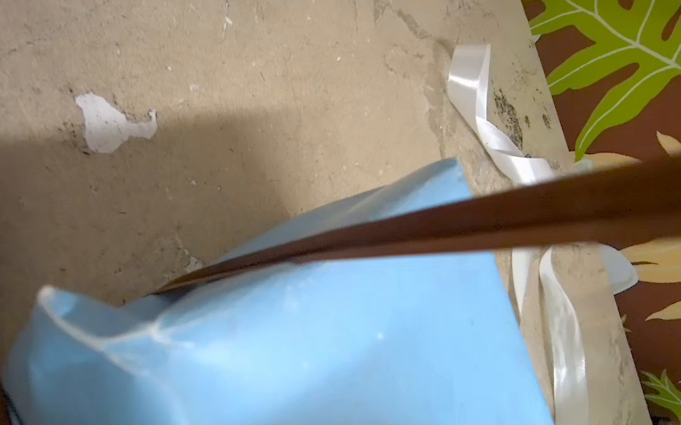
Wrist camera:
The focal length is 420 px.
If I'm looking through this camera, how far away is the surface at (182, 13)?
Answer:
About 18.3 centimeters.
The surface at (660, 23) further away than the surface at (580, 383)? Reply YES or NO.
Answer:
YES.
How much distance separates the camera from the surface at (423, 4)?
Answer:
About 37.2 centimeters.
